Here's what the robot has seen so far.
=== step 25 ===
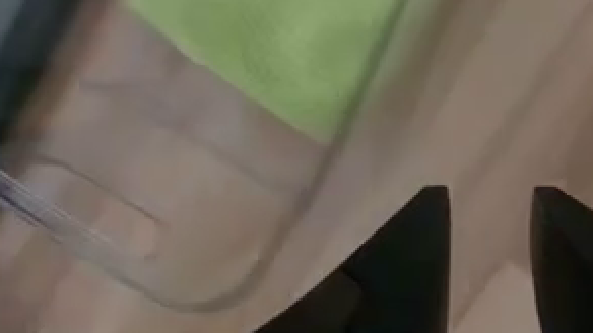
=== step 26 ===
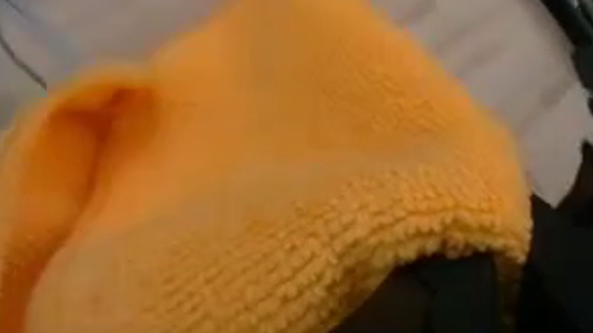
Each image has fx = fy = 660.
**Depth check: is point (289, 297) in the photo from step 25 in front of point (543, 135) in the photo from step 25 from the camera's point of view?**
No.

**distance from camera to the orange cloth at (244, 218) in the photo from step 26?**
9.2 centimetres.

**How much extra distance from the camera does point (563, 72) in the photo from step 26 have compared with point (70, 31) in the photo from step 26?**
11.7 centimetres.

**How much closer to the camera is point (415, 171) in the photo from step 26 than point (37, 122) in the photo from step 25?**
30.5 centimetres.

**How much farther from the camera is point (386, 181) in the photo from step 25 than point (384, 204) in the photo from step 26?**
21.5 centimetres.

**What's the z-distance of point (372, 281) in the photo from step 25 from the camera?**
7.3 centimetres.

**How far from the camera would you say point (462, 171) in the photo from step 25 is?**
27.9 centimetres.

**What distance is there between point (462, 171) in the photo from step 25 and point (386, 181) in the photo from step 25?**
3.5 centimetres.

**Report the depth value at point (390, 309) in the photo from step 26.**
6.6 centimetres.

